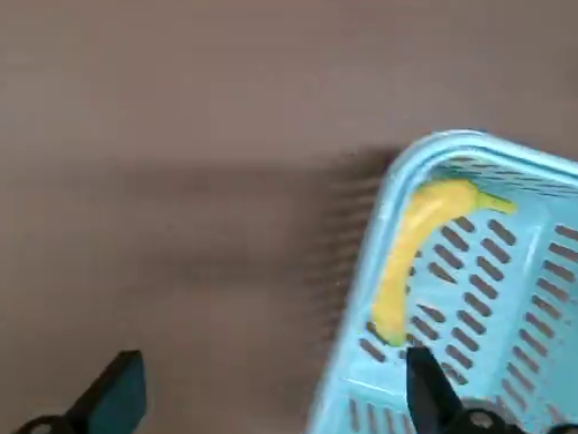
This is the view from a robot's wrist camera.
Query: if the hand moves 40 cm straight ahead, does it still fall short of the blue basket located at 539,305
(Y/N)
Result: N.
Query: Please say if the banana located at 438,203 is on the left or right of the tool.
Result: right
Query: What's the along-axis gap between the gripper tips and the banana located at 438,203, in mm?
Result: 208
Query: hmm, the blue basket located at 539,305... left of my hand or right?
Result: right
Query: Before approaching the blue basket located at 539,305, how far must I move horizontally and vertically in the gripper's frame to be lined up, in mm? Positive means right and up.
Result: (222, -75)
